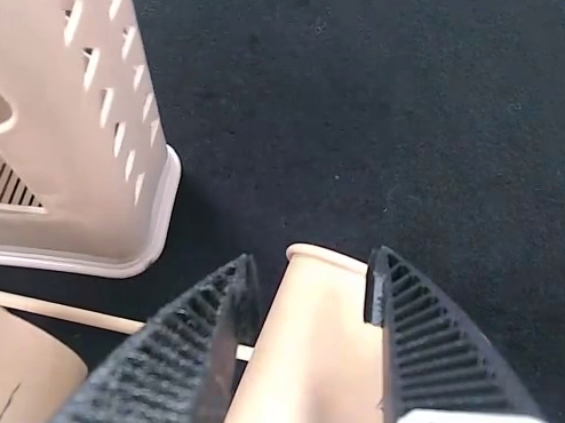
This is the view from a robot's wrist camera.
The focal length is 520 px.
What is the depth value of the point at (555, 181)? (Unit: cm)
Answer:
25.1 centimetres.
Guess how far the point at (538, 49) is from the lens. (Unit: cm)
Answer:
It's 28.9 centimetres away.
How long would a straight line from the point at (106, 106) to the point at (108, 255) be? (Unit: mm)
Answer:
I get 85 millimetres.
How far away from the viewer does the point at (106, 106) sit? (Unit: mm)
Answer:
Roughly 159 millimetres from the viewpoint.
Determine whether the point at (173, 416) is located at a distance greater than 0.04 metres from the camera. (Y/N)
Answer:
Y
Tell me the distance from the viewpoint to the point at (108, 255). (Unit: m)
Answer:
Looks like 0.224 metres.
